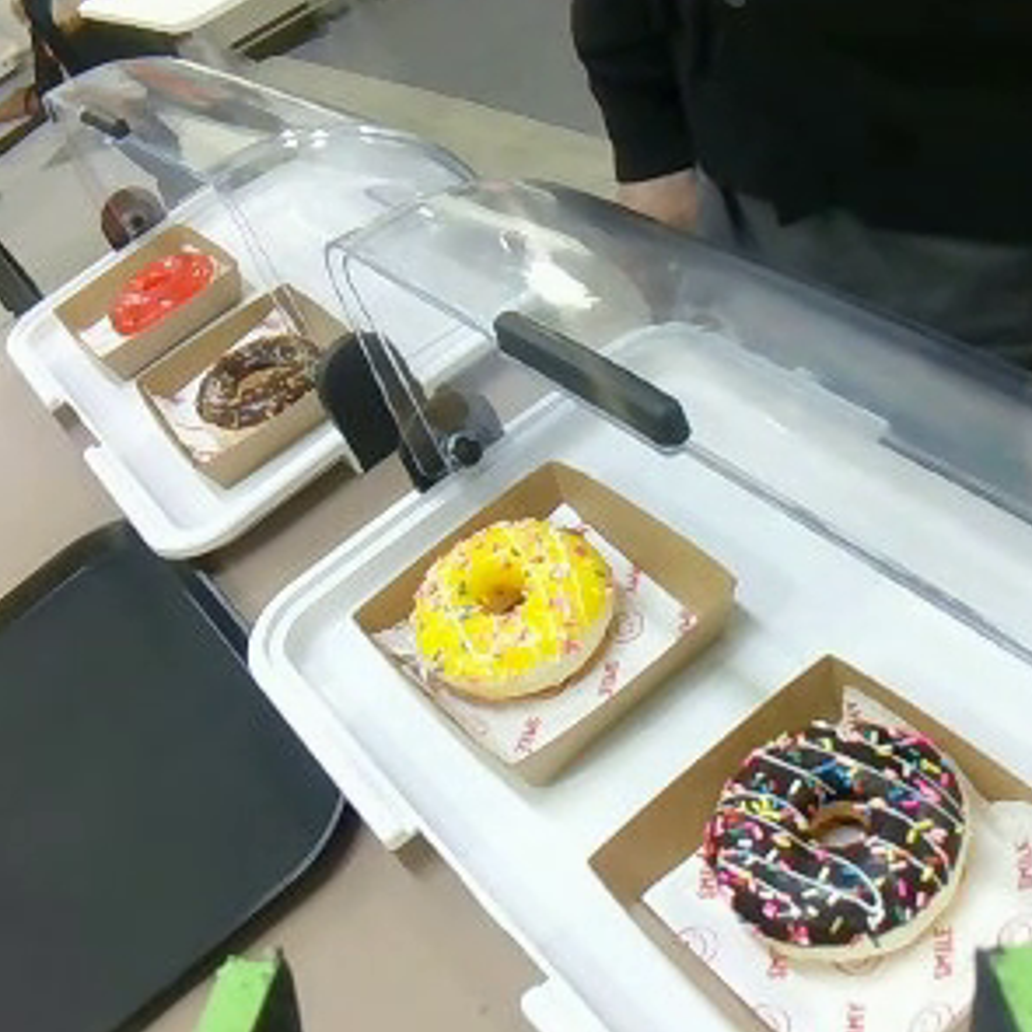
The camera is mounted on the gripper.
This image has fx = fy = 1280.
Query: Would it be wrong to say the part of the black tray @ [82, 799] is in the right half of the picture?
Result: yes
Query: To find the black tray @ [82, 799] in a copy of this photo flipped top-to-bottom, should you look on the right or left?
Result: left
